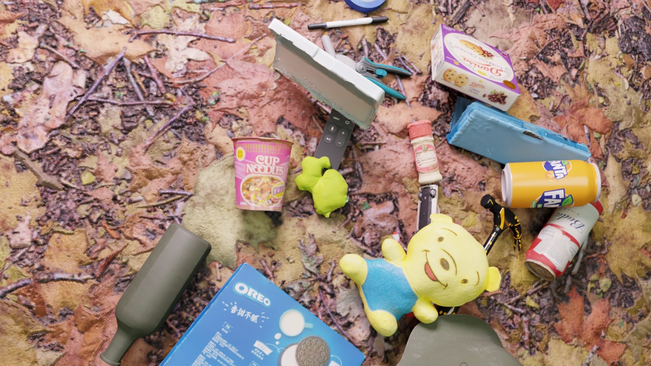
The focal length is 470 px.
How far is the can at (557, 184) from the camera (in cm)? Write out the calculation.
Opposite edges: (501, 185), (601, 182)
True size ≈ 17.0 cm
Size in the image = √((601 − 501)² + (185 − 182)²) = 100 px
Depth = focal length × true size ÷ size in the image = 470 × 17.0 ÷ 100 = 79.9 cm
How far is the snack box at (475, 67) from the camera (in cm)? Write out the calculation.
Opposite edges: (430, 48), (519, 88)
True size ≈ 17.0 cm
Size in the image = √((519 − 430)² + (88 − 48)²) = 98 px
Depth = focal length × true size ÷ size in the image = 470 × 17.0 ÷ 98 = 81.5 cm
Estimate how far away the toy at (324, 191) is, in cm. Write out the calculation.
Opposite edges: (303, 158), (340, 207)
True size ≈ 10.0 cm
Size in the image = √((340 − 303)² + (207 − 158)²) = 61 px
Depth = focal length × true size ÷ size in the image = 470 × 10.0 ÷ 61 = 77.0 cm
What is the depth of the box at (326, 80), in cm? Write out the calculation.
Opposite edges: (268, 27), (382, 102)
True size ≈ 21.2 cm
Size in the image = √((382 − 268)² + (102 − 27)²) = 136 px
Depth = focal length × true size ÷ size in the image = 470 × 21.2 ÷ 136 = 73.3 cm
